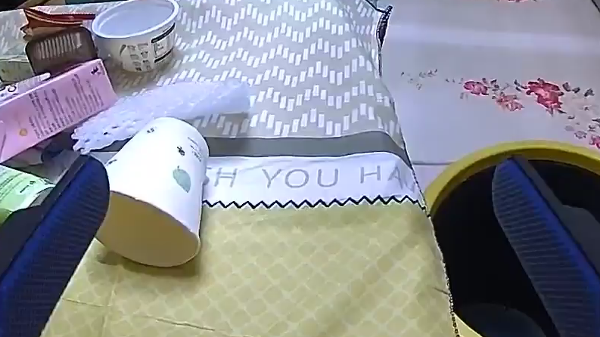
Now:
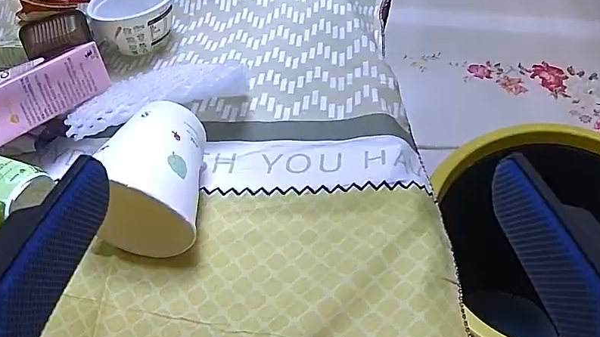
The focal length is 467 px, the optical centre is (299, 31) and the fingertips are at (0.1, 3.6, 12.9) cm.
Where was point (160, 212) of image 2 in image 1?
[165, 223]
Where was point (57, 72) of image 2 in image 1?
[65, 87]
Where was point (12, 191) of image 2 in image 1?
[22, 202]
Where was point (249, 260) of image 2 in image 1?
[250, 269]
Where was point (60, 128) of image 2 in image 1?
[66, 141]
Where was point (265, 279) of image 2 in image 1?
[266, 288]
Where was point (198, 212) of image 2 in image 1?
[201, 224]
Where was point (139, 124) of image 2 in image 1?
[145, 139]
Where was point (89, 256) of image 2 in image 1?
[94, 263]
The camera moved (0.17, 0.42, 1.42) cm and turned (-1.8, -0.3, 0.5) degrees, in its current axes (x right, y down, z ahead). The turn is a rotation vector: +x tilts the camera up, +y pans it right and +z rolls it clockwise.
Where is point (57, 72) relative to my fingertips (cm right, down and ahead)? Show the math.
Match in image 1: (65, 87)
Lens distortion: too large to triangulate
Depth by eye: about 31.2 cm
Right of the camera: about -18.0 cm
Down from the camera: about 3.0 cm
From the fingertips = (right, down, depth) - fingertips = (-18.0, 3.0, 31.2) - (0.1, 3.6, 12.9) = (-18.1, -0.6, 18.3) cm
Would closing now pinch that exact spot? no
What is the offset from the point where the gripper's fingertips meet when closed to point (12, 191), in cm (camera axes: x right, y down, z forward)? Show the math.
Match in image 1: (22, 202)
Lens distortion: too large to triangulate
Depth by eye: about 21.6 cm
Right of the camera: about -16.3 cm
Down from the camera: about 9.1 cm
From the fingertips = (right, down, depth) - fingertips = (-16.3, 9.1, 21.6) - (0.1, 3.6, 12.9) = (-16.4, 5.5, 8.7) cm
Would closing now pinch that exact spot? no
